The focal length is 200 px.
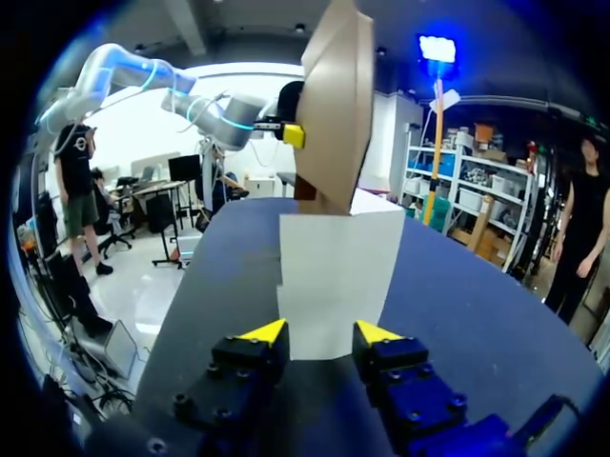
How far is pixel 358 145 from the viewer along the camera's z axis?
0.305 feet

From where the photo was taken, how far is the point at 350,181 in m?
0.105

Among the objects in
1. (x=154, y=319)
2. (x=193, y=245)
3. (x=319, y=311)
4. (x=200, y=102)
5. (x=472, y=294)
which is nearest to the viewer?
(x=319, y=311)

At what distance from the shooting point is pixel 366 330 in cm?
9.6

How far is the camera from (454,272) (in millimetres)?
344

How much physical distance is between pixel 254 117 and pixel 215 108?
144 millimetres

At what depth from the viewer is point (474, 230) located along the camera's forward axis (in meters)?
1.858

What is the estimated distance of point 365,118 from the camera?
0.085m

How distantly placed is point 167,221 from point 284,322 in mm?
2434

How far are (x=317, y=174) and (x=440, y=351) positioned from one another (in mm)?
225

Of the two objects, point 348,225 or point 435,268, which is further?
point 435,268

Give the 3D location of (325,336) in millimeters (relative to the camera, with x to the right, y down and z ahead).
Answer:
(6, 76, 152)

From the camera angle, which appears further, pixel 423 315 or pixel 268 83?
pixel 268 83

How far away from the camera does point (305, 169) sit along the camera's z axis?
8.45 inches

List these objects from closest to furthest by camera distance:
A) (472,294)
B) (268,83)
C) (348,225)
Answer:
(348,225) → (472,294) → (268,83)

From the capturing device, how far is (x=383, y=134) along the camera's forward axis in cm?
327.9

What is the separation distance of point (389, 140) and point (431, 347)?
385.4 centimetres

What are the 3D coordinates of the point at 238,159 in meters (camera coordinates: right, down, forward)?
(-1.278, -1.355, 2.815)

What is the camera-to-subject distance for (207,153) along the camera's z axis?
4.781 ft

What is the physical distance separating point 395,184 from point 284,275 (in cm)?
385.8

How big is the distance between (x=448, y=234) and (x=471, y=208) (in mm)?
614

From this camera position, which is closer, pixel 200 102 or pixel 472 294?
pixel 472 294

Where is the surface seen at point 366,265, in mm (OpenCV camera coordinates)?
(32, 14, 133)
